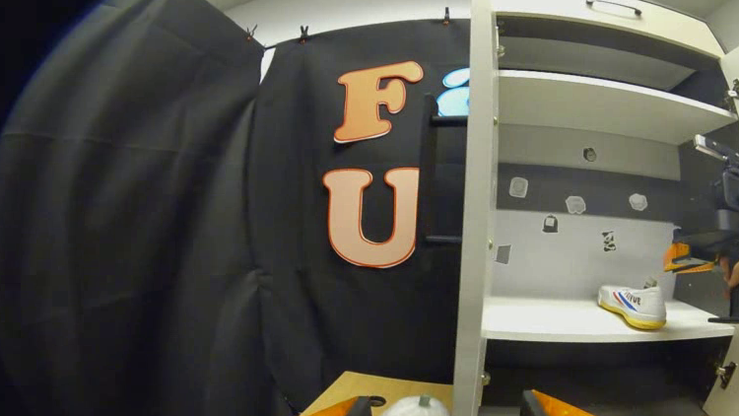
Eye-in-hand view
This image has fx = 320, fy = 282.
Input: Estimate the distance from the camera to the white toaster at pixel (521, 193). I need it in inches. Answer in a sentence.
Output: This photo doesn't show any white toaster.
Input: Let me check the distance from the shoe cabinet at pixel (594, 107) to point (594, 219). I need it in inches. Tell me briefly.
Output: roughly 11 inches
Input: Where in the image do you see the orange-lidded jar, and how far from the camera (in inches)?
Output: This image doesn't seem to have an orange-lidded jar in it.
